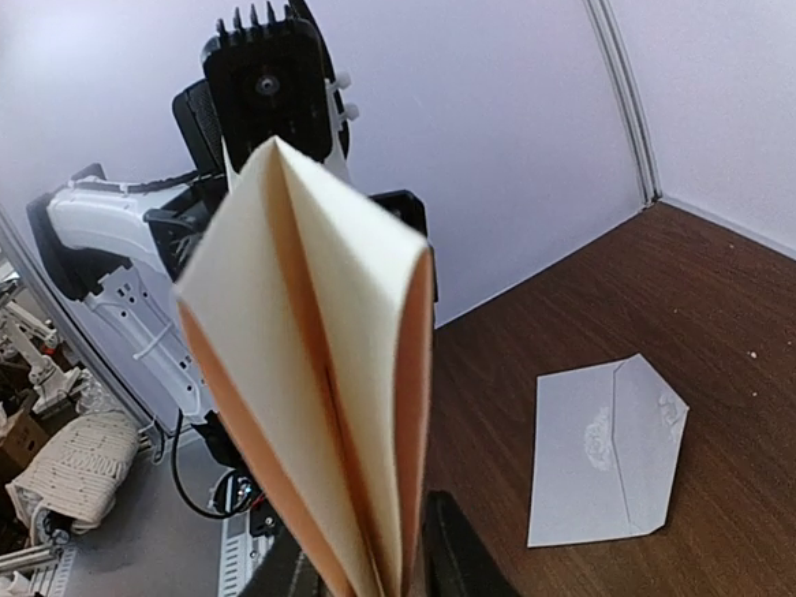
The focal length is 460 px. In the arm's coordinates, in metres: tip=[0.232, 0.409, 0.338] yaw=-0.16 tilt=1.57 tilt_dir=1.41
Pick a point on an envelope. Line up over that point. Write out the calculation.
Envelope: pixel (612, 420)
Where the gripper would land: below the image
Offset right in the image ≈ 0.127 m
Offset up in the image ≈ 0.255 m
Image right, in the arm's axes = (cos(yaw), sin(yaw)) = (cos(-0.16), sin(-0.16)) = (0.987, -0.159)
Image up, in the arm's axes = (-sin(yaw), cos(yaw)) = (0.159, 0.987)
Move = offset right × image right + offset up × image up = 0.127 × (0.987, -0.159) + 0.255 × (0.159, 0.987) = (0.166, 0.231) m
Goal = tip + move = (0.232, 0.409) + (0.166, 0.231) = (0.398, 0.640) m
Distance to move = √(0.166² + 0.231²) = 0.284 m
Lined up to begin with (within 0.02 m)? 0.284 ≥ 0.02, so no
